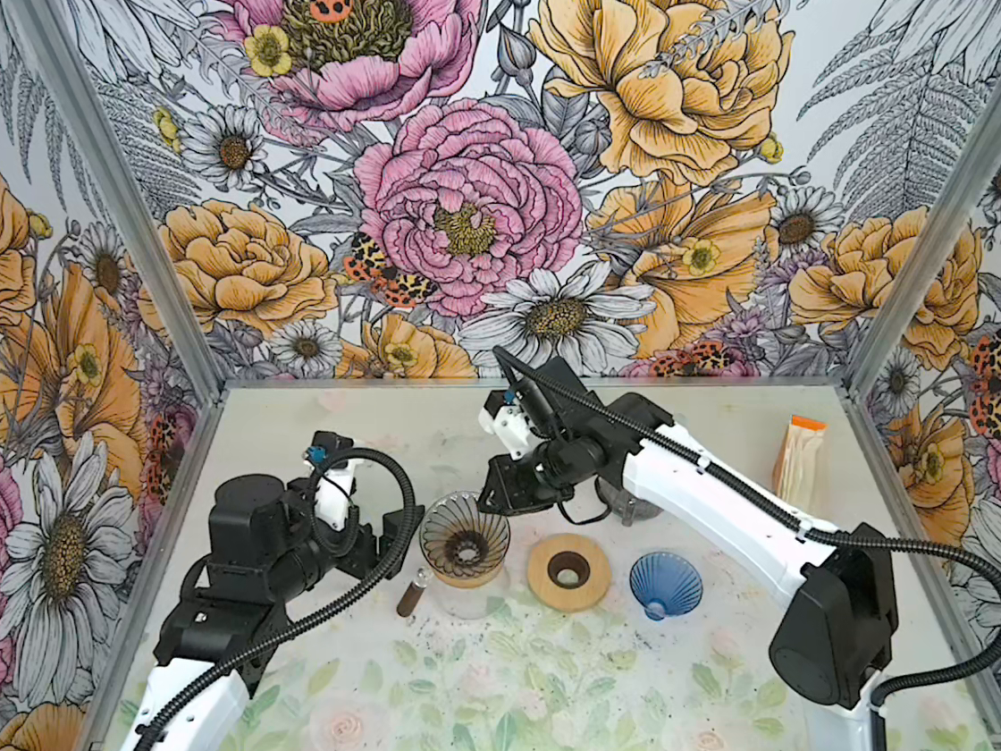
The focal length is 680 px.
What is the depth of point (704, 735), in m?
0.848
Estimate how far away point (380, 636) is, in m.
0.934
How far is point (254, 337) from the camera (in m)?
1.199
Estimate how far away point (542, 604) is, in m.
0.951
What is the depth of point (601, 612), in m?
0.951
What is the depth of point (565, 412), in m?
0.672
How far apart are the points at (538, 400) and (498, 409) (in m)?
0.099
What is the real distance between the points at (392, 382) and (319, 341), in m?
0.151
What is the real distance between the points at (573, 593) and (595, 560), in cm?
5.9
